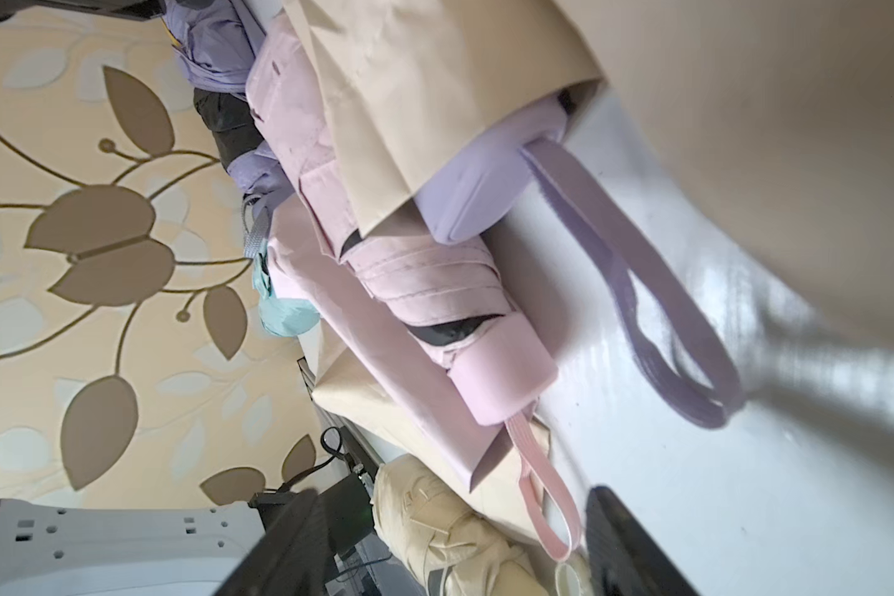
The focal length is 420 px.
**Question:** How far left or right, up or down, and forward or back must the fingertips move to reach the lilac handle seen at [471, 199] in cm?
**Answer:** The lilac handle seen at [471, 199] is 0.4 cm to the right, 6.1 cm up and 2.6 cm forward.

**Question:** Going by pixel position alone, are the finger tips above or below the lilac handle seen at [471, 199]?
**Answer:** The finger tips appear below the lilac handle seen at [471, 199] in the image.

